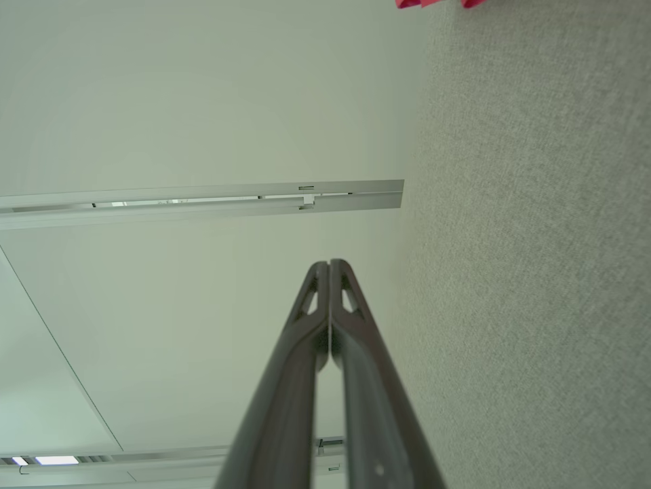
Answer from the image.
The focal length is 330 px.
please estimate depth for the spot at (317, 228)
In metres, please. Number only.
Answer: 0.846
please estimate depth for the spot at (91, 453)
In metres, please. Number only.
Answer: 1.321
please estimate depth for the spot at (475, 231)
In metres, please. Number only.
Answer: 0.240
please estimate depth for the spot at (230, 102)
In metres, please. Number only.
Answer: 0.677
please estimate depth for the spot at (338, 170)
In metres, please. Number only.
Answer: 0.768
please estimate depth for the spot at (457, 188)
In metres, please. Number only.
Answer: 0.265
